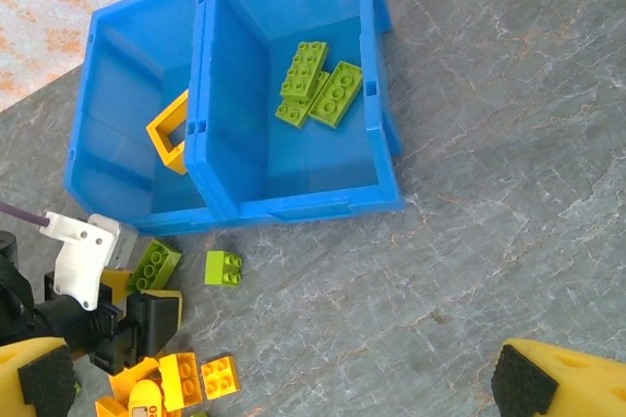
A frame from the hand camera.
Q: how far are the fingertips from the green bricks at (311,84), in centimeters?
approximately 36.3 centimeters
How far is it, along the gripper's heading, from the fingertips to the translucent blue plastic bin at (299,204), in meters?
approximately 0.254 meters
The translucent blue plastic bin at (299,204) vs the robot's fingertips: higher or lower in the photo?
higher
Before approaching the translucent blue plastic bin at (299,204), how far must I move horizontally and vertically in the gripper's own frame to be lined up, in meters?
0.015 meters to the right, 0.091 meters down
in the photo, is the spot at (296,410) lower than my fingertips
yes
